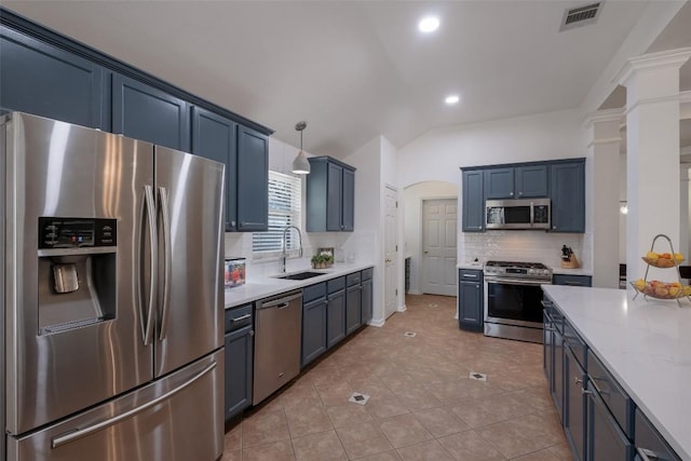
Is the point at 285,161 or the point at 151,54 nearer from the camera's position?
the point at 151,54

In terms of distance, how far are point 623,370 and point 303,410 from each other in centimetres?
209

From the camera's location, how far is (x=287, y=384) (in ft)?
9.45

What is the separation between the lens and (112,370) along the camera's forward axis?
1.33 m

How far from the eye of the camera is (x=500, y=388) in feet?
9.34

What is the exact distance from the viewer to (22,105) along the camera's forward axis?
1427 mm

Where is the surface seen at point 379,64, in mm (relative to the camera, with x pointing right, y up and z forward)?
(350, 1711, 3254)

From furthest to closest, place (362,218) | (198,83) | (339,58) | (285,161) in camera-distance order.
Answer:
(362,218)
(285,161)
(339,58)
(198,83)

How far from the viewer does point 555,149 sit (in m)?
4.58

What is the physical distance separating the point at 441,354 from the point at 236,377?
235cm

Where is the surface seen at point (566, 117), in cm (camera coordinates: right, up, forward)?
(316, 162, 453)

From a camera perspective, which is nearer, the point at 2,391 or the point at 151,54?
the point at 2,391

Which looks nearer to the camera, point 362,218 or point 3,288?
point 3,288

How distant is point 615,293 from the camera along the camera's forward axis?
95.7 inches

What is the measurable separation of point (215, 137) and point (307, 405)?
2245mm

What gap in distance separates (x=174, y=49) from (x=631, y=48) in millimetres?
3708

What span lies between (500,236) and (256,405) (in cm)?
409

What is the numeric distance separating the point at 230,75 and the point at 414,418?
9.96 ft

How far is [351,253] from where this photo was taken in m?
4.82

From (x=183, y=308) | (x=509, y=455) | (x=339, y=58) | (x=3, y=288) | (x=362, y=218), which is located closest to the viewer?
(x=3, y=288)

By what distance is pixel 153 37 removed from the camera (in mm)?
1994

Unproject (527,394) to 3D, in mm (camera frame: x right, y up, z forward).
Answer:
(1571, -1417, 2730)

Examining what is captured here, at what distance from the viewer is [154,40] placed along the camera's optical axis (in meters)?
2.02
